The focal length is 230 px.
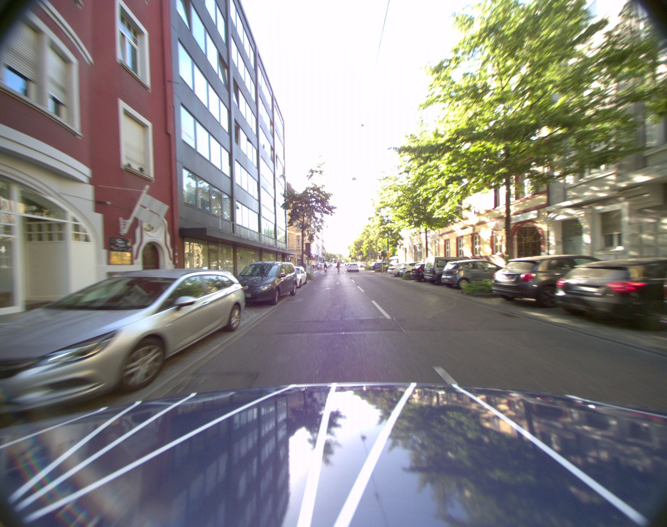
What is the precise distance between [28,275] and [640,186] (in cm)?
2027

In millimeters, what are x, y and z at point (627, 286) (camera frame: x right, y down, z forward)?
(6159, 420, 4934)

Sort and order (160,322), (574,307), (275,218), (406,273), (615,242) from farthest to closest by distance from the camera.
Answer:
(275,218) → (406,273) → (615,242) → (574,307) → (160,322)

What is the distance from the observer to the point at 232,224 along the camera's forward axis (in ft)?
45.8

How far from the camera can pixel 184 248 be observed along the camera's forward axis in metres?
11.5

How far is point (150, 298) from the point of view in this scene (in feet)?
14.8

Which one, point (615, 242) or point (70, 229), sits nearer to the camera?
point (70, 229)

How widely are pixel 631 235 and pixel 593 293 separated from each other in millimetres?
8174

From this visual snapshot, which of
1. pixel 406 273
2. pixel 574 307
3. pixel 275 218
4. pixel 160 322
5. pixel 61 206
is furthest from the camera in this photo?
pixel 275 218

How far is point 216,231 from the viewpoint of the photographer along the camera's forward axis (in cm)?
1416

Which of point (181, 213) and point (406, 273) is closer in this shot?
point (181, 213)

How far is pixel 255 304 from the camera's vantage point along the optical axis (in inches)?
328

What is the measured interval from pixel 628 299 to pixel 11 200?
13541mm

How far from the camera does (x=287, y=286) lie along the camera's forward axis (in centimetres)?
1059

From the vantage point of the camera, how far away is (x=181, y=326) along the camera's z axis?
12.4ft

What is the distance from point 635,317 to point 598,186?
10.3 metres

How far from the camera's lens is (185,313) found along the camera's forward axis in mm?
3650

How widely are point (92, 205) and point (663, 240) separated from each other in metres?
19.8

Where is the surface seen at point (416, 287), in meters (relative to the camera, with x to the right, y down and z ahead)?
(5.34, 1.41, 15.37)

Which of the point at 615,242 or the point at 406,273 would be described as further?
the point at 406,273

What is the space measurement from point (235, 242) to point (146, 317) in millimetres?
11540

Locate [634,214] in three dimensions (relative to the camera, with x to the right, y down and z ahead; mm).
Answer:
(12487, -2125, 9753)

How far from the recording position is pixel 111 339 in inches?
108
